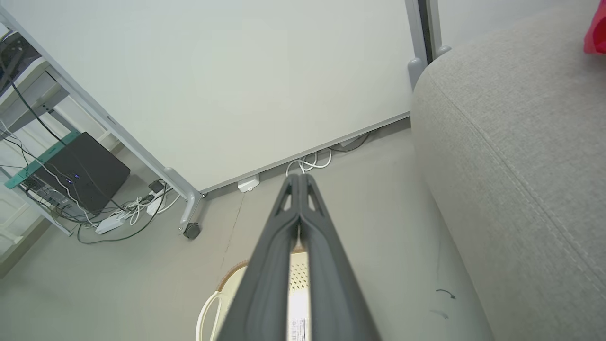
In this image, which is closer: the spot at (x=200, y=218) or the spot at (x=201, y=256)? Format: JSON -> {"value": "spot at (x=201, y=256)"}
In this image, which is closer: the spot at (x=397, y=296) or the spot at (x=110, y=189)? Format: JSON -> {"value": "spot at (x=397, y=296)"}
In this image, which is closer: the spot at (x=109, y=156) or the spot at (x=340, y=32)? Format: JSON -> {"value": "spot at (x=340, y=32)"}
